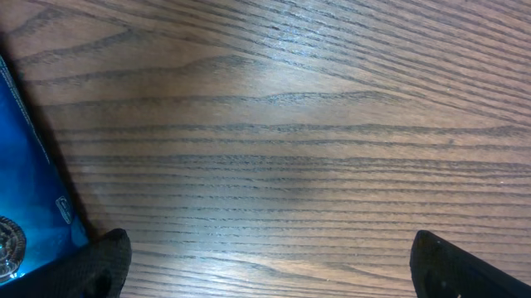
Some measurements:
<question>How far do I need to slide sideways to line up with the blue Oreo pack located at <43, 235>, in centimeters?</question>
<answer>left 10.3 cm</answer>
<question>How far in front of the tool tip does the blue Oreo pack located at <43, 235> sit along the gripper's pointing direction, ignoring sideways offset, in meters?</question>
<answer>0.023 m</answer>
